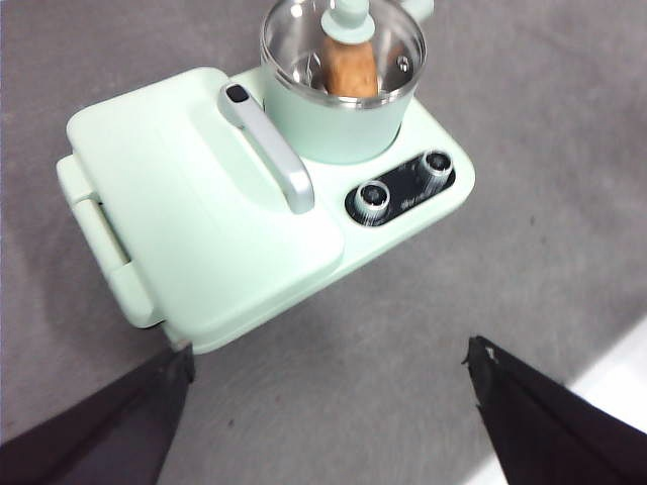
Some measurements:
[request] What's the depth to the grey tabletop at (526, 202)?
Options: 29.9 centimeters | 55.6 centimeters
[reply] 55.6 centimeters
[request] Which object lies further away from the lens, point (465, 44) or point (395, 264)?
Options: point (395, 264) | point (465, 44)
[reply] point (465, 44)
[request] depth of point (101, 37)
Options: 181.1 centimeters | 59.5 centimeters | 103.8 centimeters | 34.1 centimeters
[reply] 59.5 centimeters
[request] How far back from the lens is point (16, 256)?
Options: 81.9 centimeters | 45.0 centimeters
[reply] 45.0 centimeters
